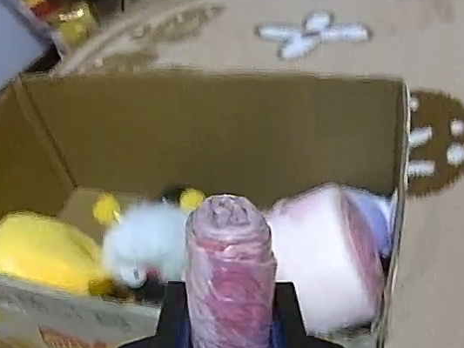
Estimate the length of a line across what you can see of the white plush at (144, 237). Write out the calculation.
Actual span ≈ 4.5 cm
Edge pixels: (142, 284), (146, 201)
Span in the image = √((146 − 142)² + (284 − 201)²) = 83 px
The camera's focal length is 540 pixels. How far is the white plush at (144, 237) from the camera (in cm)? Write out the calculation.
Depth = focal length × actual span ÷ span in the image = 540 × 4.5 ÷ 83 = 29.3 cm
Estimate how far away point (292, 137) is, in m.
0.302
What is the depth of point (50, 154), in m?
0.370
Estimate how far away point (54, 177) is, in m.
0.379
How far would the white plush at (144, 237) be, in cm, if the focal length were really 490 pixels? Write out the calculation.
Depth = focal length × actual span ÷ span in the image = 490 × 4.5 ÷ 83 = 26.6 cm
